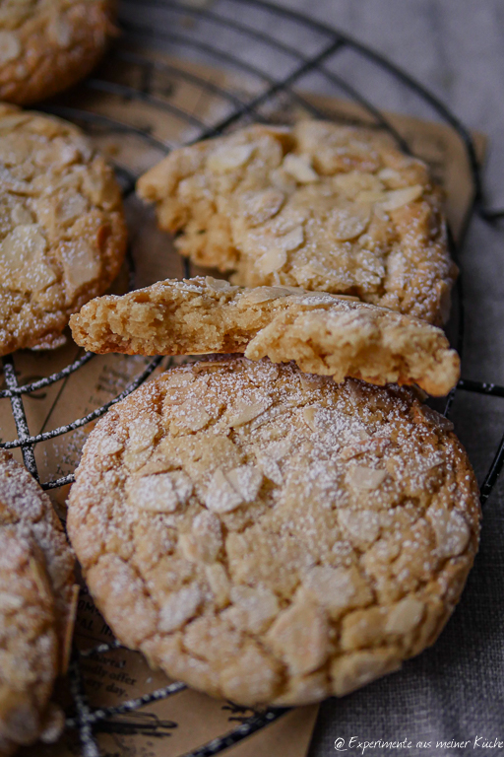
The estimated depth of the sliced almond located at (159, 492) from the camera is 17.6 centimeters.
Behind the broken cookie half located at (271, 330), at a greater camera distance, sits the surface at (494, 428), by 4.9 centimeters.
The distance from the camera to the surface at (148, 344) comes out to 19.0 centimeters.
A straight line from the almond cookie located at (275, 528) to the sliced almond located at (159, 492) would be 2.7 centimeters long.
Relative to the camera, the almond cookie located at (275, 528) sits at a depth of 17.4 centimeters.
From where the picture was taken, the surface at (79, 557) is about 17.6 centimeters away.
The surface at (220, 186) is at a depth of 21.7 centimeters.
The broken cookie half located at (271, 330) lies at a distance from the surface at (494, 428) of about 8.4 centimeters.
